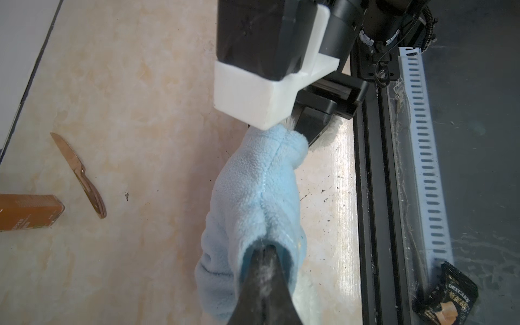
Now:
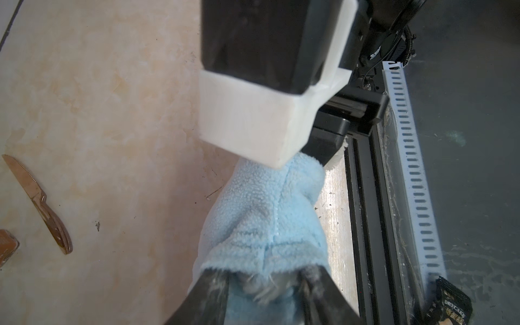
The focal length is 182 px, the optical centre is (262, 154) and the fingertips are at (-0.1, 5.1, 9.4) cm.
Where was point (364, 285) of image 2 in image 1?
[367, 265]
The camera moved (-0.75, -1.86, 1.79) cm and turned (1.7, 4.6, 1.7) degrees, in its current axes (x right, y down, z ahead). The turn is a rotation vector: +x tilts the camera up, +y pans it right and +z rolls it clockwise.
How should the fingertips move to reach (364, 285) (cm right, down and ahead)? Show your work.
Same point in image 1: (367, 265)
Lens distortion: small
Without the rotation = (367, 265) rotated by (-1.7, -4.6, -1.7) degrees = (353, 265)
Disparity in y = 265 - 285 = -20 px
Pixels from centre = 265 - 154 = 111 px
Depth = (focal length · move down - pixels from centre · move ahead) / disparity = (182 · (-1.86) - 111 · 1.79) / (-20) = (-338.52 - 198.69) / (-20) = -537.21 / (-20) = 26.9 cm
Right of the camera ≈ 15.0 cm
Down from the camera ≈ 18.1 cm
From the fingertips = (right, down, depth) - fingertips = (15.0, 18.1, 26.9) - (-0.1, 5.1, 9.4) = (15.1, 13.0, 17.5) cm
If I closed now, would that point be between the fingertips? no
